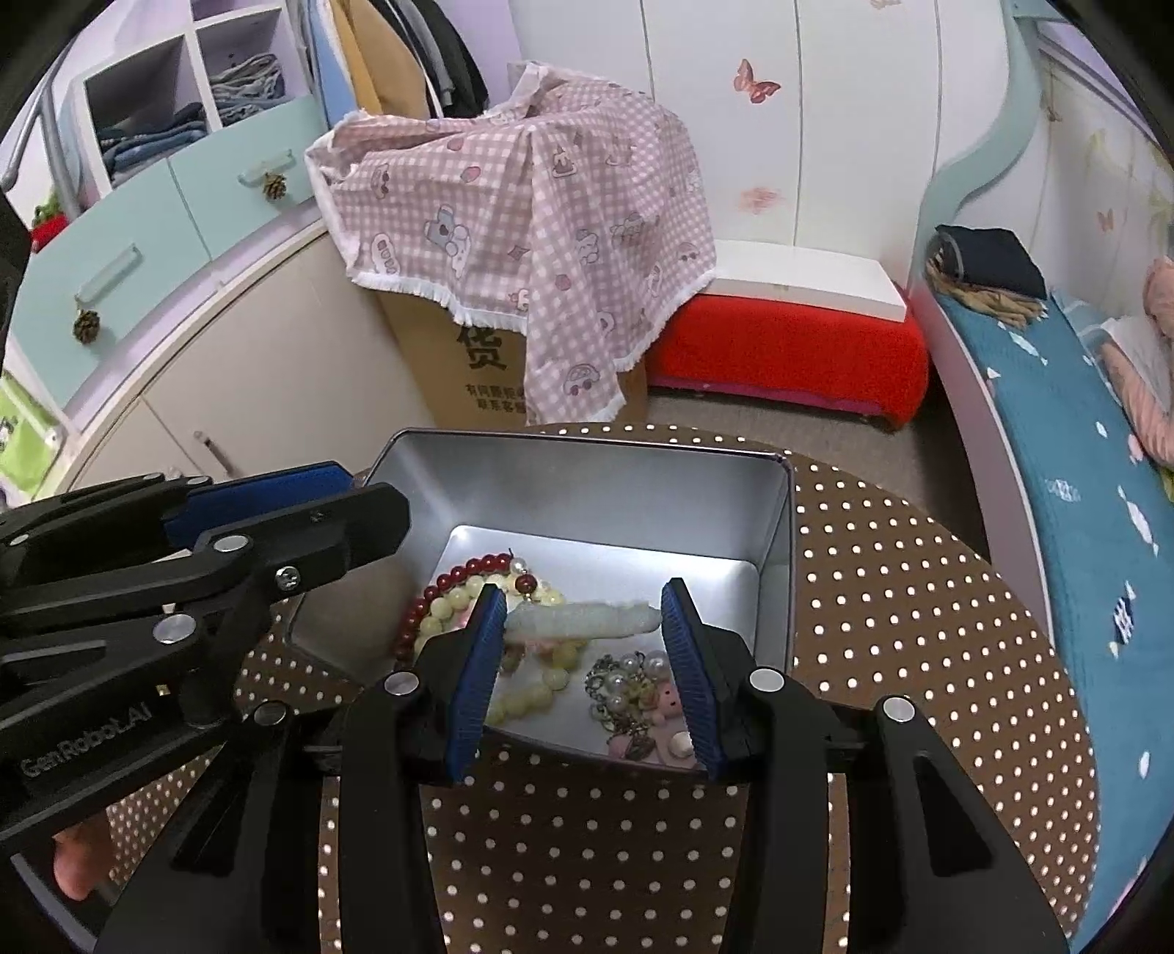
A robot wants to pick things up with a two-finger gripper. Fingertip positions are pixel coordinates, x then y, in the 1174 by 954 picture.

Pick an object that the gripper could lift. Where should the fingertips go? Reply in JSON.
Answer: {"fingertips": [[596, 808], [617, 724]]}

